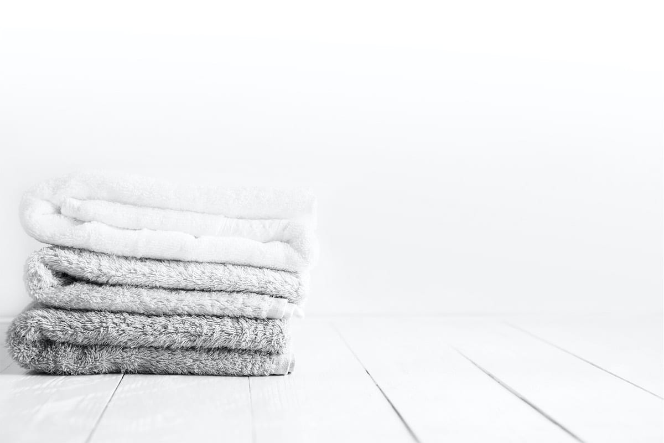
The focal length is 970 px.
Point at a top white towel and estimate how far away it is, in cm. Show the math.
Pixel: (174, 220)
Edge pixels: (20, 206), (313, 232)
Size in pixels = √((313 − 20)² + (232 − 206)²) = 294 px
Actual size ≈ 31.7 cm
Distance = focal length × actual size ÷ size in pixels = 970 × 31.7 ÷ 294 = 104.6 cm
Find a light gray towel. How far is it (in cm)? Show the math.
Pixel: (146, 343)
Edge pixels: (6, 339), (289, 353)
Size in pixels = √((289 − 6)² + (353 − 339)²) = 283 px
Actual size ≈ 29.4 cm
Distance = focal length × actual size ÷ size in pixels = 970 × 29.4 ÷ 283 = 100.8 cm
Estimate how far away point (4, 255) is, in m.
1.26
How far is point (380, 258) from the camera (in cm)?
134.8
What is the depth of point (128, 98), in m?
1.28
